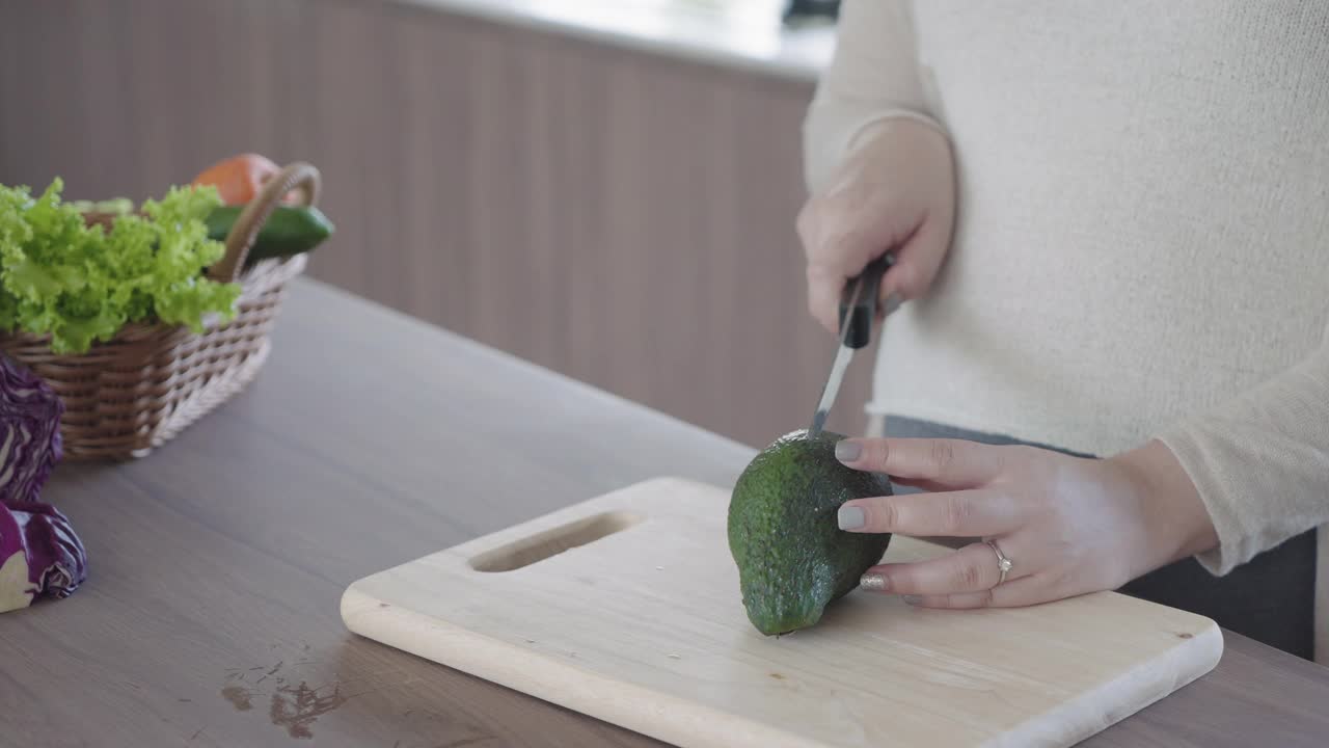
Prompt: how big is the wooden cutting board lengthwise
I need it in metres.
Response: 0.45

Prompt: Depth-wise, the avocado or the kitchen knife: which comes first?
Response: avocado

Prompt: Measure the width of the avocado from the image. I need it in metres.
Response: 0.08

Prompt: Compare the depth of the vegetable in basket at (241, 179) and the wooden cutting board. Which is farther?
Response: vegetable in basket

Prompt: Checking: how far is the cucumber from my camera right now (metres)?
Response: 1.49

